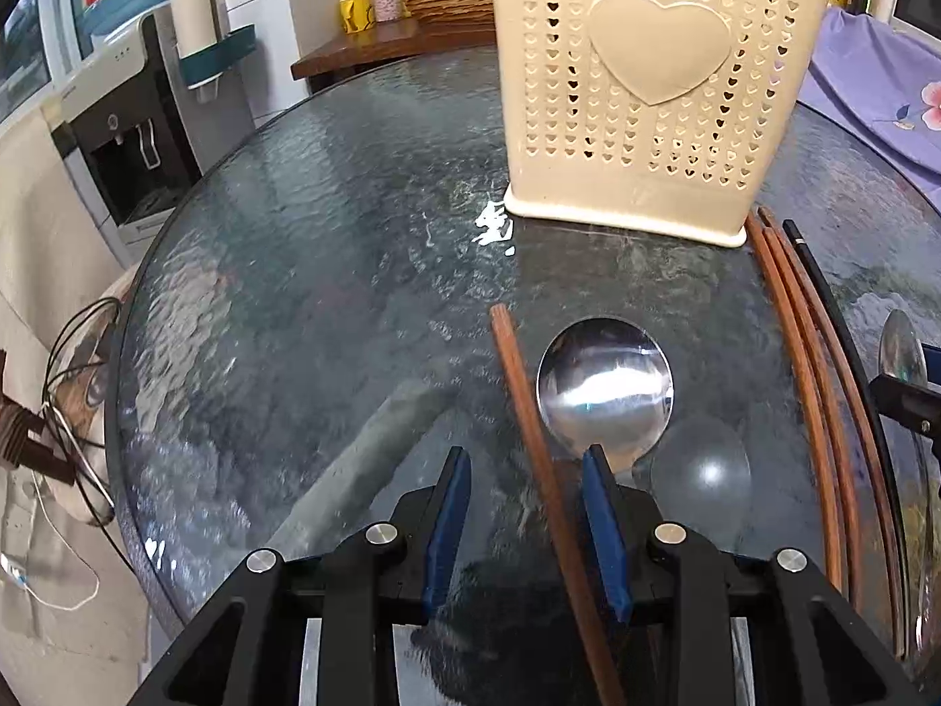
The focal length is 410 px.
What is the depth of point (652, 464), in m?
0.126
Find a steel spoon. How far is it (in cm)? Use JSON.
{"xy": [605, 387], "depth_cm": 12.4}
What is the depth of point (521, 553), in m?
0.114
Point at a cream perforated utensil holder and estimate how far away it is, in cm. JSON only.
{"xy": [653, 99], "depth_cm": 14.2}
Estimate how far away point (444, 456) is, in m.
0.133
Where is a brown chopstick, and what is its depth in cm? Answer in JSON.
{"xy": [530, 410], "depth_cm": 14.0}
